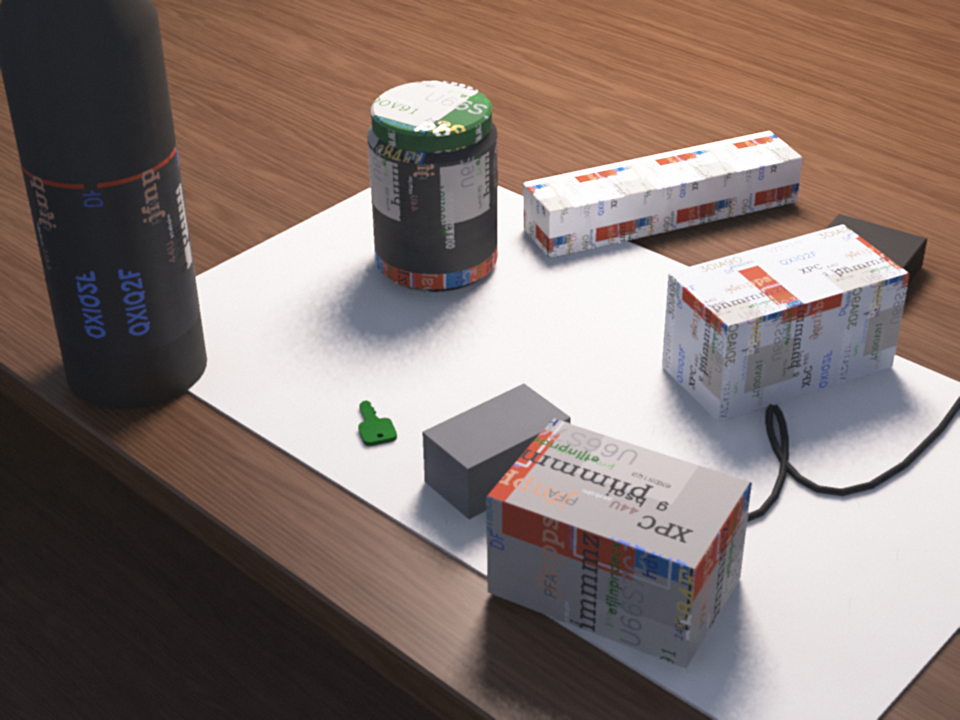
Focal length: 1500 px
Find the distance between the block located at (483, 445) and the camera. 824 mm.
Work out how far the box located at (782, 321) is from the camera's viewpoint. 874 mm.
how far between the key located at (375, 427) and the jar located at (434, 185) 172 mm.
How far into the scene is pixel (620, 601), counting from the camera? 734 mm.
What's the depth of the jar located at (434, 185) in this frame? 964 mm.
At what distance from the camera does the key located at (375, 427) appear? 891 mm.
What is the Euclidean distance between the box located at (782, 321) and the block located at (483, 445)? 194 mm.
